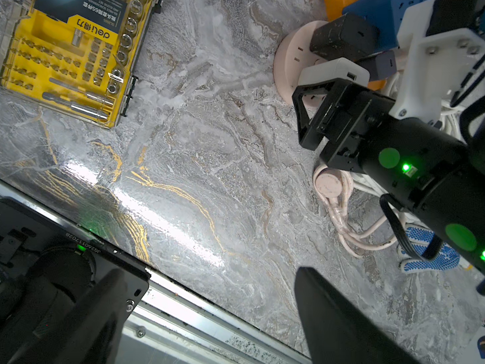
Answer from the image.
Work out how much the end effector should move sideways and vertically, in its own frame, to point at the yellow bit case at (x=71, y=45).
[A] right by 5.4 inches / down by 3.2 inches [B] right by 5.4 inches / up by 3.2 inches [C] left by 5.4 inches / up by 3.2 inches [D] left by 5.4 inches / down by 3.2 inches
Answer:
[C] left by 5.4 inches / up by 3.2 inches
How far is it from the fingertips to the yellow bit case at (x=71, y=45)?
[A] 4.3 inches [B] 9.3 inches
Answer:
[B] 9.3 inches
